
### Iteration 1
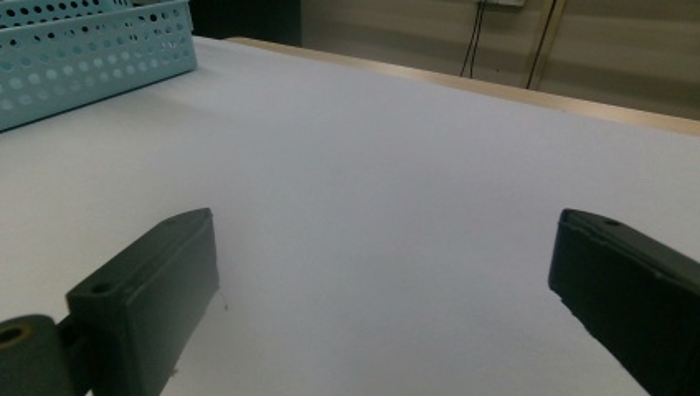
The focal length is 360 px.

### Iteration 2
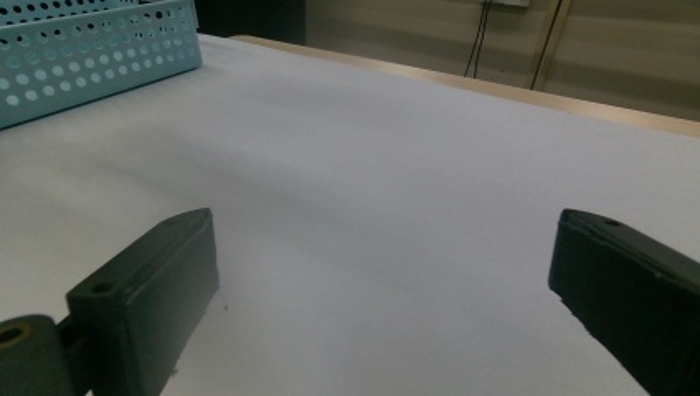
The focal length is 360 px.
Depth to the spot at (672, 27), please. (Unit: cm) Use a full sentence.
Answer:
The distance between the lens and the spot at (672, 27) is 109.2 centimeters.
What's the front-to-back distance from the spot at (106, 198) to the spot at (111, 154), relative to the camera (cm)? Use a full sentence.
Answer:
The range offset of the spot at (111, 154) beyond the spot at (106, 198) is 4.9 centimeters.
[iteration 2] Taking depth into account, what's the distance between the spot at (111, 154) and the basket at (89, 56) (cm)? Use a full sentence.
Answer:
The basket at (89, 56) lies at a distance from the spot at (111, 154) of about 14.1 centimeters.
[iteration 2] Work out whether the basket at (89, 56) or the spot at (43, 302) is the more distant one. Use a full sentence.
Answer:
As for the basket at (89, 56) and the spot at (43, 302), the farther away is the basket at (89, 56).
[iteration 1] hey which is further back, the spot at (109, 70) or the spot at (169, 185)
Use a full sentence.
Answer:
Of the spot at (109, 70) and the spot at (169, 185), the one with the larger depth is the spot at (109, 70).
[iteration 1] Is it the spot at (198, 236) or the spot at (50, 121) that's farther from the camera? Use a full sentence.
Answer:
Checking the spot at (198, 236) against the spot at (50, 121), the farther from the camera turns out to be the spot at (50, 121).
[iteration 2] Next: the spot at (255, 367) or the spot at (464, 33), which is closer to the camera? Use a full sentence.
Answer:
Weighing the spot at (255, 367) against the spot at (464, 33) for camera distance, the nearer is the spot at (255, 367).
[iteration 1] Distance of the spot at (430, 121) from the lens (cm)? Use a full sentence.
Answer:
The distance from the camera to the spot at (430, 121) is 35.4 centimeters.
